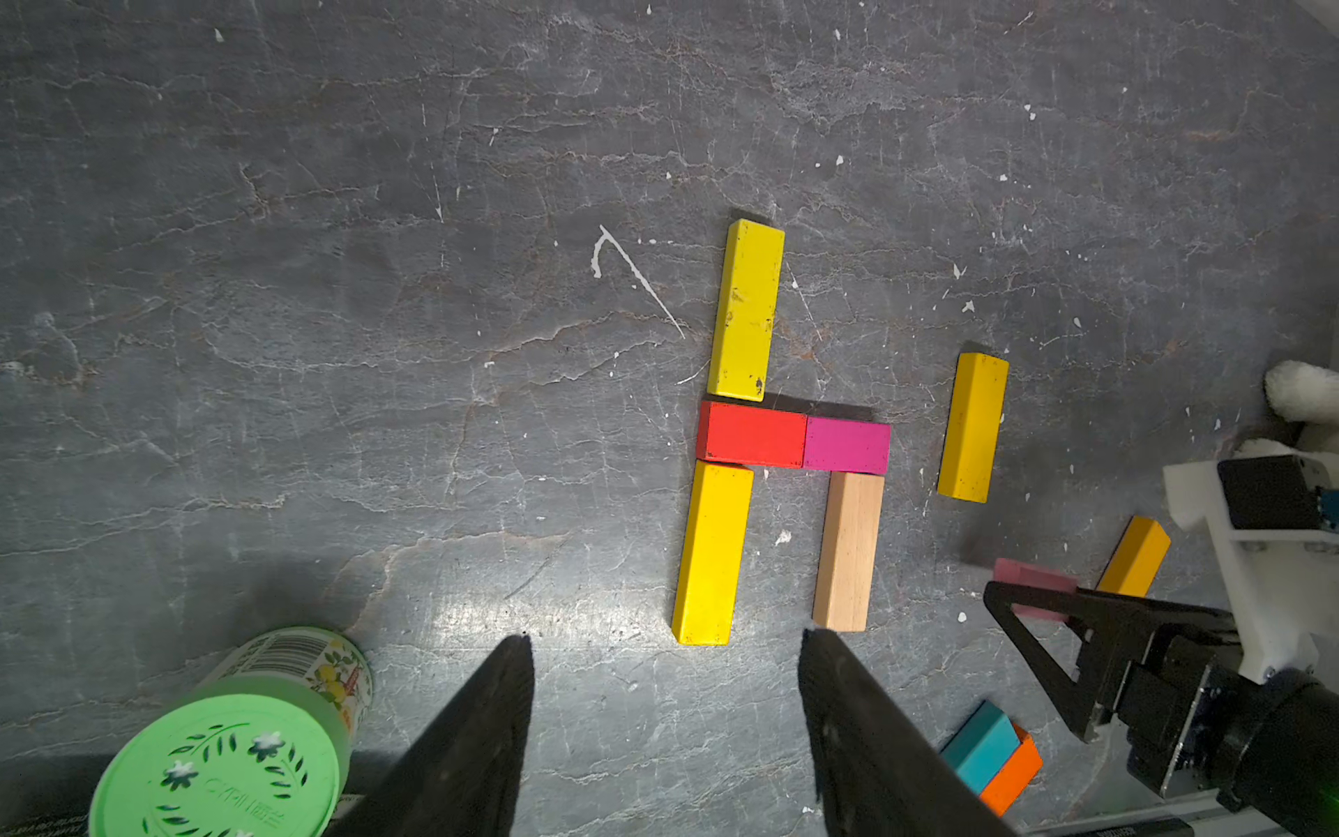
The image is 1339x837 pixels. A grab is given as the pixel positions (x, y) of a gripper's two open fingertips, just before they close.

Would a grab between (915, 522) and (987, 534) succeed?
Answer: No

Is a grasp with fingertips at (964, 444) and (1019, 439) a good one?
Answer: No

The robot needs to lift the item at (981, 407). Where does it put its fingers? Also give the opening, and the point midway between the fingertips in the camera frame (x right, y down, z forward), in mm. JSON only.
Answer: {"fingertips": [[918, 442], [1004, 449]], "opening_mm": 77, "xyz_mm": [199, 28, 315]}

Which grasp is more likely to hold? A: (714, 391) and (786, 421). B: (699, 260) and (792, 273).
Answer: B

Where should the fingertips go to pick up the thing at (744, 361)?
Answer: [[697, 304], [780, 324]]

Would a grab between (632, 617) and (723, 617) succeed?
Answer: No

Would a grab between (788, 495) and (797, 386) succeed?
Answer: Yes

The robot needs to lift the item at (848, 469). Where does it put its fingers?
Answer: [[667, 516], [755, 521]]

